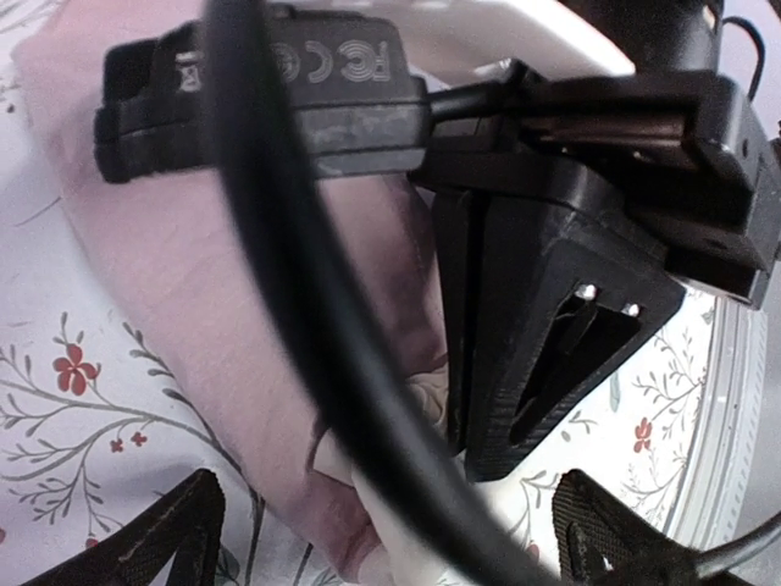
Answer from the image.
Q1. Give the distance from the end effector fingertips to the pink fabric seen at (x=155, y=235).
A1. approximately 9.2 cm

